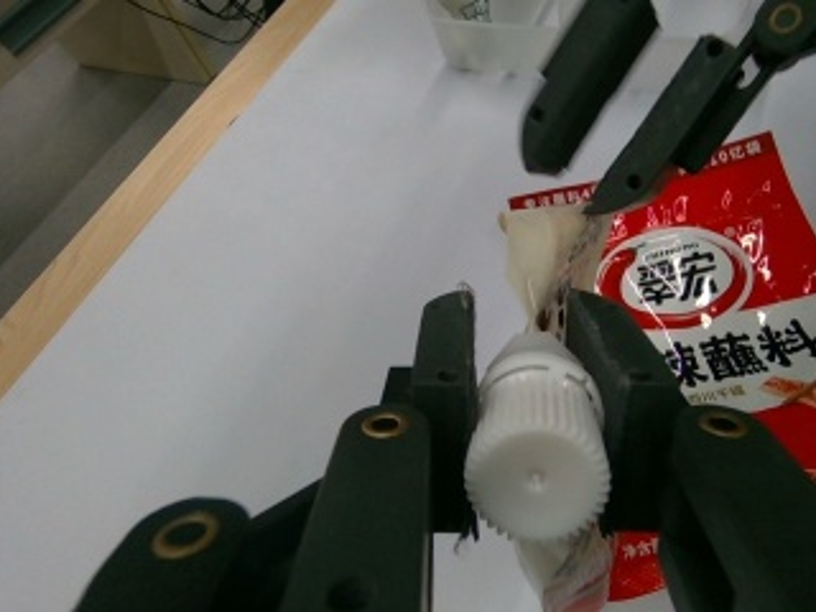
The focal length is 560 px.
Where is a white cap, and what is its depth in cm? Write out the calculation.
Position in the image: (539, 478)
Edges: (475, 436), (600, 436)
Apparent span = 600 - 475 = 125 px
Actual span ~ 1.7 cm
Depth = focal length * actual span / apparent span = 560 * 1.7 / 125 = 7.6 cm
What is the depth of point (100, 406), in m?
0.343
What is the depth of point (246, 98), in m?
0.513
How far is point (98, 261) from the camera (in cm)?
43.9
